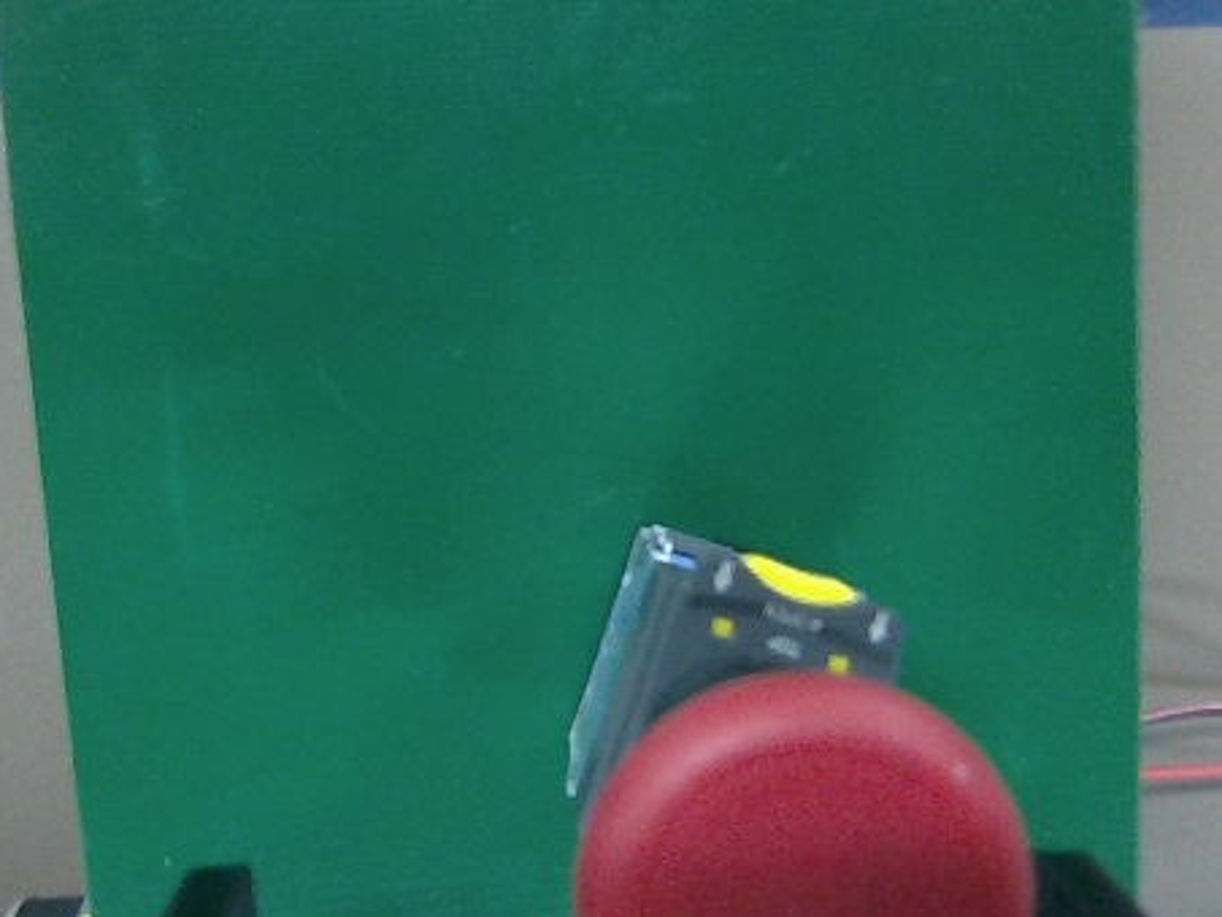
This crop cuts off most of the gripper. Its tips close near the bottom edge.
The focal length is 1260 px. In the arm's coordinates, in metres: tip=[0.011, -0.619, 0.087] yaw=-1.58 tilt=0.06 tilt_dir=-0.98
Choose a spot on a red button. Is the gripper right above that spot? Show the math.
Red button: pixel (804, 883)
Going straight down, the gripper lands at: (630, 885)
Error right in the picture ~ 0.016 m
Error up in the picture ~ 0.012 m
Picture right, in the arm's axes = (cos(yaw), sin(yaw)) = (cos(-1.58), sin(-1.58)) = (-0.009, -1.000)
Picture up, in the arm's axes = (-sin(yaw), cos(yaw)) = (1.000, -0.009)
Move = error right * picture right + error up * picture up = 0.016 * (-0.009, -1.000) + 0.012 * (1.000, -0.009) = (0.012, -0.016) m
Goal = tip + move = (0.011, -0.619) + (0.012, -0.016) = (0.023, -0.635) m
Distance to move = sqrt(0.012**2 + (-0.016)**2) = 0.02000 m
Lined up (within 0.02 m)? 0.02000 >= 0.02, so no
